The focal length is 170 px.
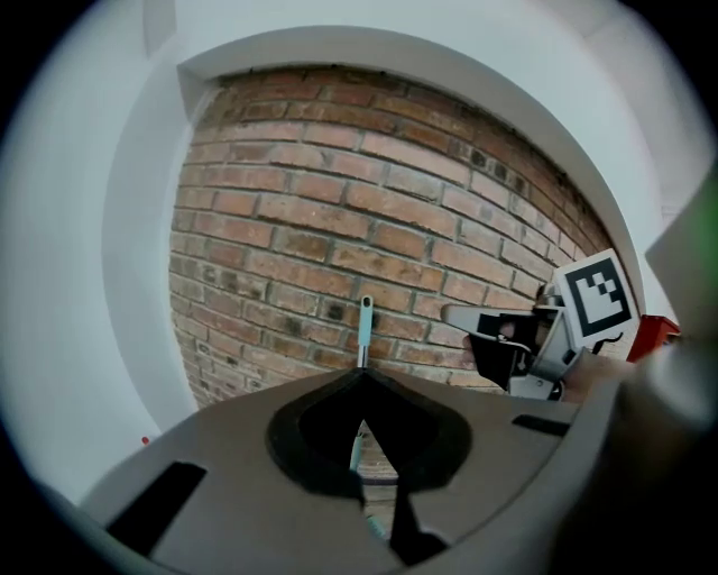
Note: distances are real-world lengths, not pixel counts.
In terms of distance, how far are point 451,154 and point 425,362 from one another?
18.62 inches

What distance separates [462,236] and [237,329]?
1.830 feet

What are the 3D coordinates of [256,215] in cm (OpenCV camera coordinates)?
(-21.5, -14.7, 30.2)

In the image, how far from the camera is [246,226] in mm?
306

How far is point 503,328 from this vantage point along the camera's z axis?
0.128 m

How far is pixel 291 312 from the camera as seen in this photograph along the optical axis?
13.58 inches

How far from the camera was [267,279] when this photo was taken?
330mm

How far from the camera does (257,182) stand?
28.7 centimetres

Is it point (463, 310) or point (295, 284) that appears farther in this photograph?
point (295, 284)

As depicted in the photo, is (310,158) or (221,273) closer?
(310,158)

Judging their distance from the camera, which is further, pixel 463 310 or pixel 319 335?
pixel 319 335

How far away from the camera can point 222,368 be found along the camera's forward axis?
1.258 ft

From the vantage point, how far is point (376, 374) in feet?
0.314

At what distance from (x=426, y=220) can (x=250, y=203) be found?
36.2cm

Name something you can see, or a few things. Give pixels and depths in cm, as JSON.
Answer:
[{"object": "mop handle", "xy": [366, 326], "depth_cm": 35.2}]

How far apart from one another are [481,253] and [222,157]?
630 millimetres

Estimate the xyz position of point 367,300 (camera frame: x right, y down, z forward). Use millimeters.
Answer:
(13, 29, 341)

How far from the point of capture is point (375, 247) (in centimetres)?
32.0
